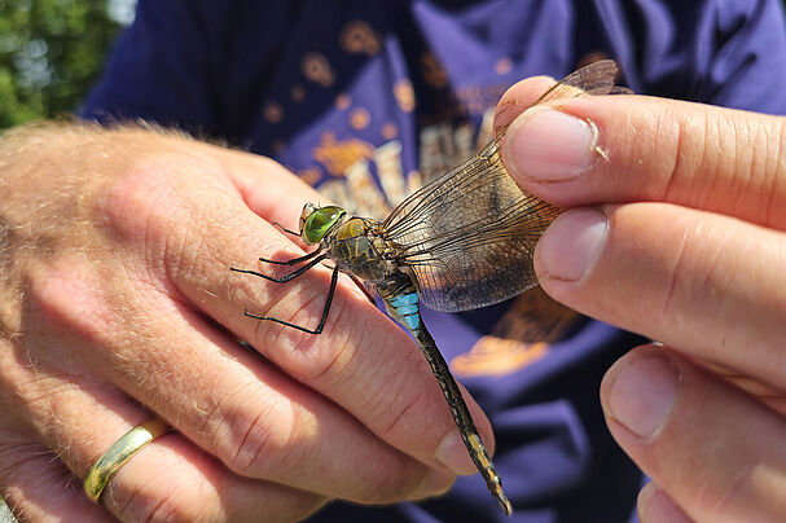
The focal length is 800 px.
(1) How far apart are the gold wedding ring at (x=121, y=455) and the dragonfly at (x=444, y=250) in real space, point to point? Round it. Don't use digits.
Solution: seven centimetres
(2) How far is pixel (x=503, y=440) located from pixel (x=291, y=306)? Round it. Don't use digits.
Solution: nine centimetres
(3) Is the gold wedding ring farther from the camera than pixel (x=697, y=297), or is it the other way around?
Solution: the gold wedding ring
(4) quick check: pixel (x=527, y=418) or pixel (x=291, y=306) closer to cam?
Solution: pixel (x=291, y=306)
(5) Find the distance between pixel (x=527, y=418) and pixel (x=697, y=297). Round it. Don't use digits.
Solution: ten centimetres
(6) Give me the range from the camera to the dragonfly at (x=444, y=250). Round it. Don't use digits.
Solution: sixteen centimetres
